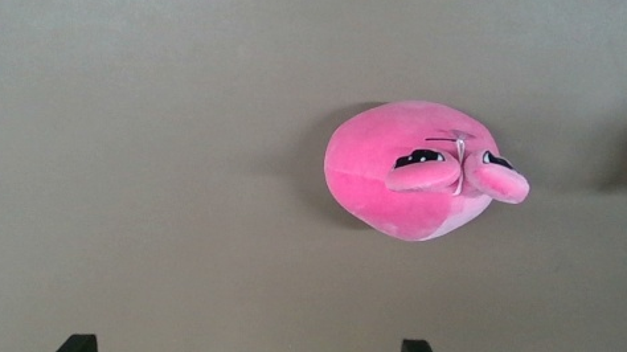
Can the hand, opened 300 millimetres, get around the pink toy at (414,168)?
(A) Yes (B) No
A
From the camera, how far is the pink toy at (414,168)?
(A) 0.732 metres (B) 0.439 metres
B
